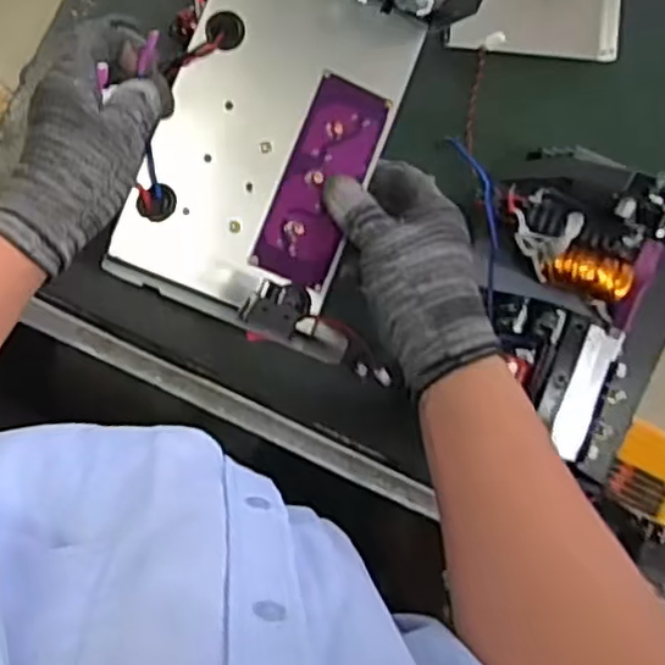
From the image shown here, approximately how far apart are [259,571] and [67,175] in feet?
0.73

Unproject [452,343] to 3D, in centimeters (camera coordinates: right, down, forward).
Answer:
(6.3, 0.2, 47.6)

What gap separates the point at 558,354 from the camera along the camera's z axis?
1.975ft

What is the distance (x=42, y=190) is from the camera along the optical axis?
40.4 cm

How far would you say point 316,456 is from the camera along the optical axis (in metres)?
0.69

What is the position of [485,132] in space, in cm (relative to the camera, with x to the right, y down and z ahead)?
(12.3, -17.3, 68.4)

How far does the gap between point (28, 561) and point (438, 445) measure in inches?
9.95

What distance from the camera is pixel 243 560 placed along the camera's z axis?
33.3cm

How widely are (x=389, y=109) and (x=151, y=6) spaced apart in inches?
8.36

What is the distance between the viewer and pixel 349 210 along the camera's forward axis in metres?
0.51

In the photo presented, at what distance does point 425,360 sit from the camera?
19.06 inches

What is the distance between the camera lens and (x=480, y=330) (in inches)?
19.04

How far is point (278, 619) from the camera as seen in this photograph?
1.003ft

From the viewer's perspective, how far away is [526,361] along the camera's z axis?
616mm

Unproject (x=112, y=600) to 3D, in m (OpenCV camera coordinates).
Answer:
(-0.073, 0.085, 0.264)
